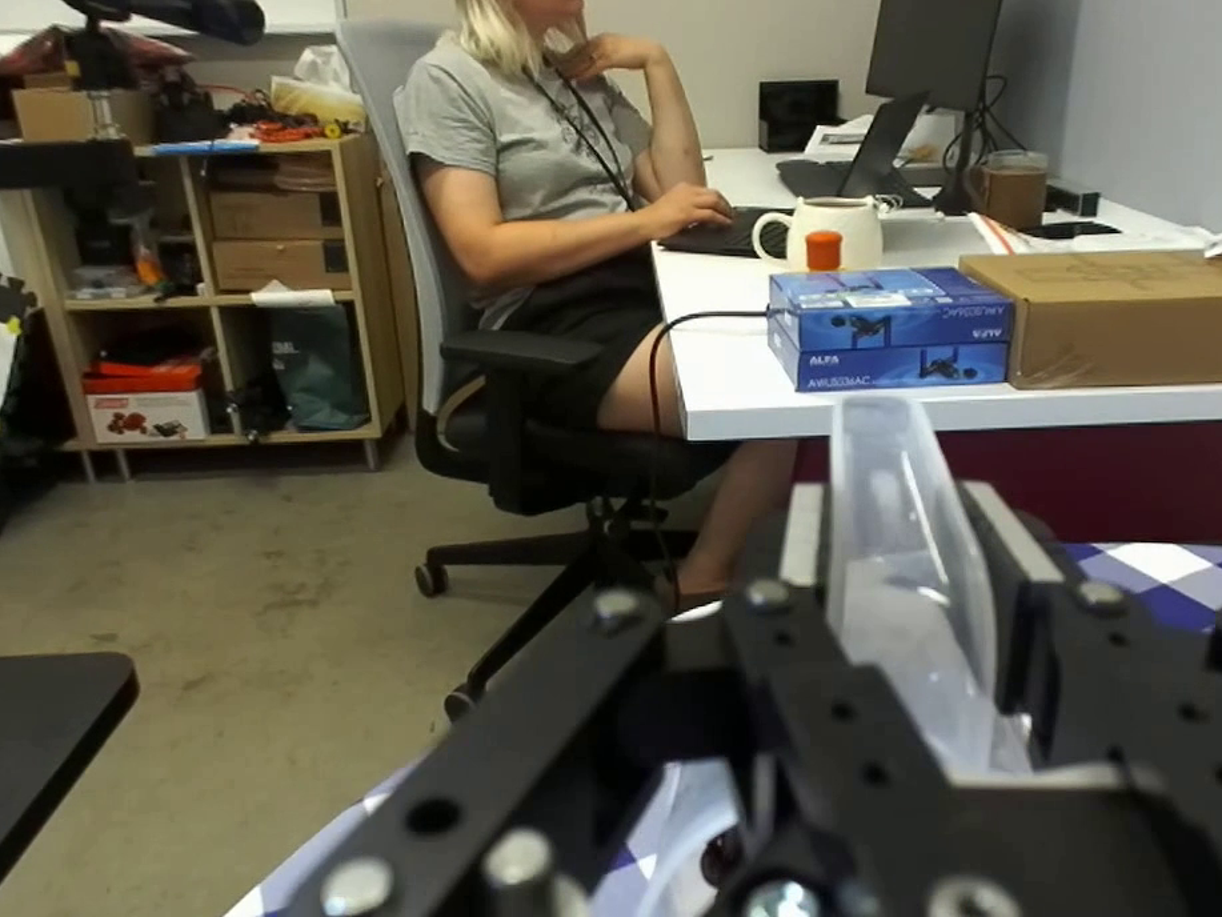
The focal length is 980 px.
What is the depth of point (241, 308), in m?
2.12
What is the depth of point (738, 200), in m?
1.70
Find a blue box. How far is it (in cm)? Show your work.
Location: (854, 308)
Endpoints: (770, 314), (1011, 304)
Size in the image = √((1011 - 770)² + (314 - 304)²) = 241 px
Physical size ≈ 20.8 cm
Distance from the camera = focal length × physical size / size in the image = 980 × 20.8 / 241 = 84.6 cm
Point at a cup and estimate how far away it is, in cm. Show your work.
Location: (1014, 172)
Endpoints: (977, 190), (1045, 190)
Size in the image = 1045 - 977 = 68 px
Physical size ≈ 9.3 cm
Distance from the camera = focal length × physical size / size in the image = 980 × 9.3 / 68 = 134.0 cm
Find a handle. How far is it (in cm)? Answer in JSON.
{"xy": [760, 239], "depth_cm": 115.9}
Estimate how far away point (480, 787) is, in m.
0.09
